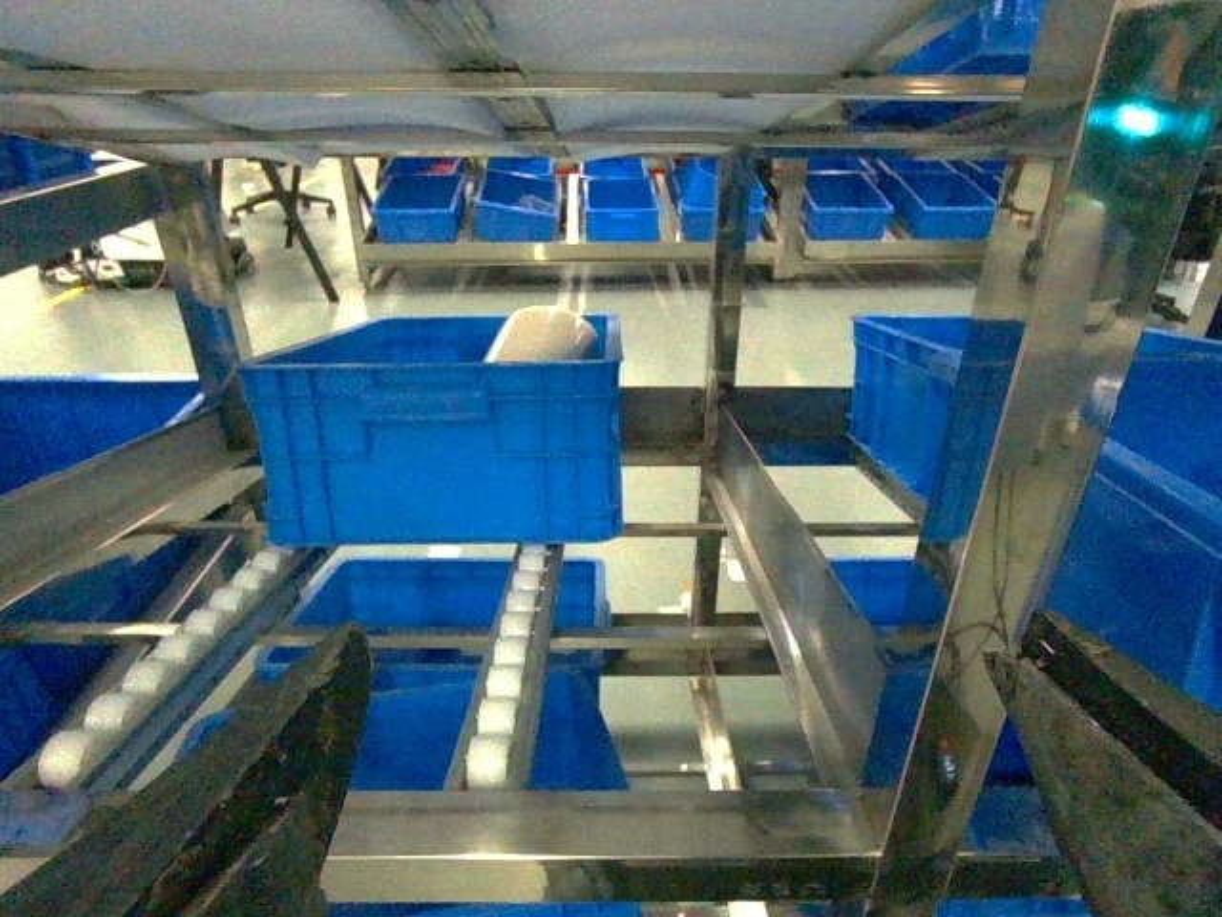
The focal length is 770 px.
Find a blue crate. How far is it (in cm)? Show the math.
Location: (396, 438)
Edge pixels: (261, 433), (618, 427)
Span in the image = sqrt((618 - 261)**2 + (433 - 427)**2) = 357 px
Physical span ~ 29.9 cm
Distance = focal length * physical span / span in the image = 770 * 29.9 / 357 = 64.5 cm
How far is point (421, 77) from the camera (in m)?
0.43
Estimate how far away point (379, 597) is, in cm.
120.2
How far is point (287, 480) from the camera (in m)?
0.65
